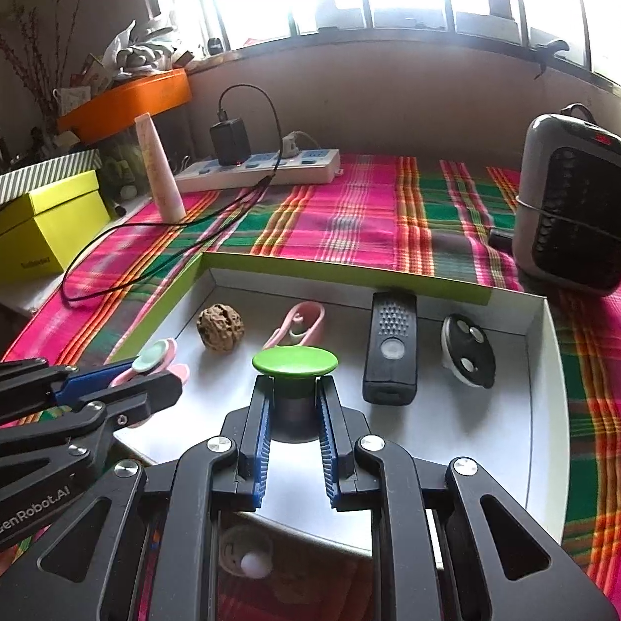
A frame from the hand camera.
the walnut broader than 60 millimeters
no
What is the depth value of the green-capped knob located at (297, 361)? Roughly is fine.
115 millimeters
